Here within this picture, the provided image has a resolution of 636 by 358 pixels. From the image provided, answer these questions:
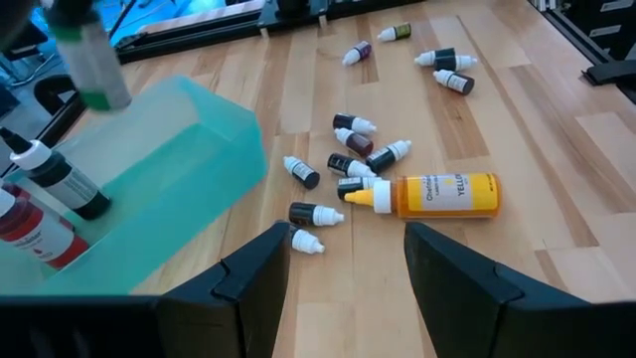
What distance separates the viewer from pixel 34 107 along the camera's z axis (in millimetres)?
2535

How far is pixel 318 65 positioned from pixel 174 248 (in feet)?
1.05

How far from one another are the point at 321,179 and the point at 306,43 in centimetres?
30.2

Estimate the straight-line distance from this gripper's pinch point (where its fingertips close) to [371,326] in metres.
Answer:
0.14

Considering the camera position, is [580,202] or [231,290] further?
[580,202]

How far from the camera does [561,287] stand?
0.21 meters

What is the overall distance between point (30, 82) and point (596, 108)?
3.99m

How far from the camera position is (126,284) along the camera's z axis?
278mm

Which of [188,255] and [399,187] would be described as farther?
[188,255]

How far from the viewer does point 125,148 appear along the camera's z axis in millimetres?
395

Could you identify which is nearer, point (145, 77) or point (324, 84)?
point (324, 84)

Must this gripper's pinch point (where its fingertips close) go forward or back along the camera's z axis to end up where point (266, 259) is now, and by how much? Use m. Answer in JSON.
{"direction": "back", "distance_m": 0.033}

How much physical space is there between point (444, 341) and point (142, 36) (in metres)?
0.77

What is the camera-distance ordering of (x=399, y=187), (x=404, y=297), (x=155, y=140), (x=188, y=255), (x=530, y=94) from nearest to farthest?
(x=404, y=297)
(x=399, y=187)
(x=188, y=255)
(x=530, y=94)
(x=155, y=140)

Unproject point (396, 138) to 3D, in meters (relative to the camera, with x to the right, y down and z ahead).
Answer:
(0.080, -0.046, 0.340)

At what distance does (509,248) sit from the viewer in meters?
0.24

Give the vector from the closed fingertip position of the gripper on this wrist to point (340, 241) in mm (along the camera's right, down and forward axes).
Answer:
(7, 31, 164)

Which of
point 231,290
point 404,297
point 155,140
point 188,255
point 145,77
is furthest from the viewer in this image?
point 145,77

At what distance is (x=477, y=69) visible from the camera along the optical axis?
389 millimetres

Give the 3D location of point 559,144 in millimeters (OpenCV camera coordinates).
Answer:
(219, -34, 291)

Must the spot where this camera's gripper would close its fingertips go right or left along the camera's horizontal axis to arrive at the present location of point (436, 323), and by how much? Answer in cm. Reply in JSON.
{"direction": "right", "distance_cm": 2.0}

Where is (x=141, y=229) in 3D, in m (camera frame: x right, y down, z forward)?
(-0.146, 0.039, 0.262)

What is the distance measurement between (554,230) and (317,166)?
211 millimetres

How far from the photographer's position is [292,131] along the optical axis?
384 mm

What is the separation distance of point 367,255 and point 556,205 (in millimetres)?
156

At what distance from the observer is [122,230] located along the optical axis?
0.818ft

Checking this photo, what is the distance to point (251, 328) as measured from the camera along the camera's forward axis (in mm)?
67
